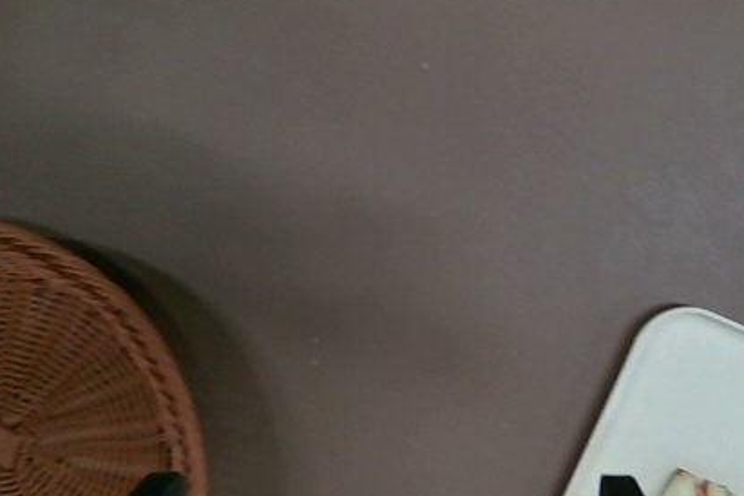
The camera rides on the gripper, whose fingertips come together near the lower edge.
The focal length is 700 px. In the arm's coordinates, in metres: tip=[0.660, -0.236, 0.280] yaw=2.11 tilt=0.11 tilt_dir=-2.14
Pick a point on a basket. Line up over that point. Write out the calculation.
Basket: at (4, 411)
Where the gripper would land: (450, 310)
Error right in the image ≈ -0.284 m
Error up in the image ≈ -0.062 m
Image right, in the arm's axes = (cos(yaw), sin(yaw)) = (cos(2.11), sin(2.11)) = (-0.513, 0.858)
Image up, in the arm's axes = (-sin(yaw), cos(yaw)) = (-0.858, -0.513)
Move = error right · image right + error up · image up = -0.284 · (-0.513, 0.858) + (-0.062) · (-0.858, -0.513) = (0.199, -0.212) m
Target = tip + move = (0.660, -0.236) + (0.199, -0.212) = (0.859, -0.448) m
Distance to move = √(0.199² + (-0.212)²) = 0.291 m
Lined up before the move (within 0.02 m)? 0.291 ≥ 0.02, so no
